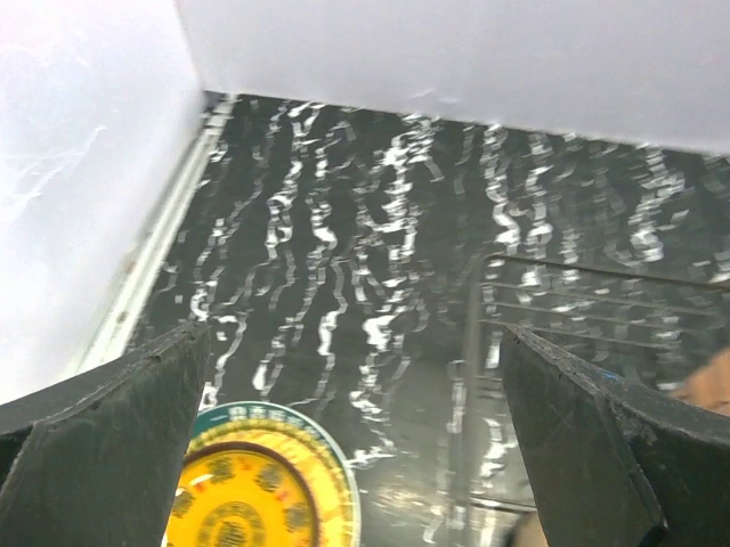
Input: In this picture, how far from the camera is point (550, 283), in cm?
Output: 56.3 centimeters
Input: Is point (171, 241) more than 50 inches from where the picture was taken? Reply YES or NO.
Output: NO
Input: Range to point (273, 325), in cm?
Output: 52.6 centimeters
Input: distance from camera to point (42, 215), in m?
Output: 0.467 meters
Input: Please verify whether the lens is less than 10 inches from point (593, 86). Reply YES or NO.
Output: NO
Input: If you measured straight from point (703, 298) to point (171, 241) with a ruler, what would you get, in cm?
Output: 61.7 centimeters
